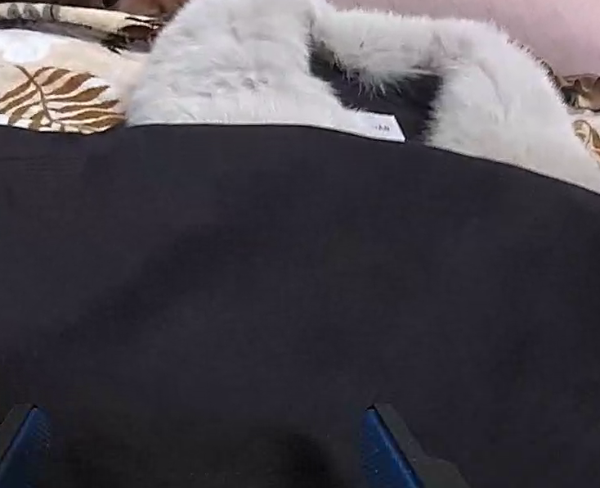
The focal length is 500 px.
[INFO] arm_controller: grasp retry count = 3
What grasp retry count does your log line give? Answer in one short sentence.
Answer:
The grasp retry count is 3.
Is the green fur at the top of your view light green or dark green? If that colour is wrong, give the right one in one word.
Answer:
White
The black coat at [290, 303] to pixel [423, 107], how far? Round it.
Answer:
0.25 metres
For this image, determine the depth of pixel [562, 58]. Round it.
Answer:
0.57 metres
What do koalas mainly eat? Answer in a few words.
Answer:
Eucalyptus leaves
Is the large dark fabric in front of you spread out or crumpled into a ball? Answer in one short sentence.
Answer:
The dark fabric is spread out.
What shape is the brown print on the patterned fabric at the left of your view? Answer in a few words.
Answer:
A leafy frond
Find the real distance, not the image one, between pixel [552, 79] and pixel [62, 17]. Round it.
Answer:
0.57 metres
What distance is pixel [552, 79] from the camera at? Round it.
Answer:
0.56 metres
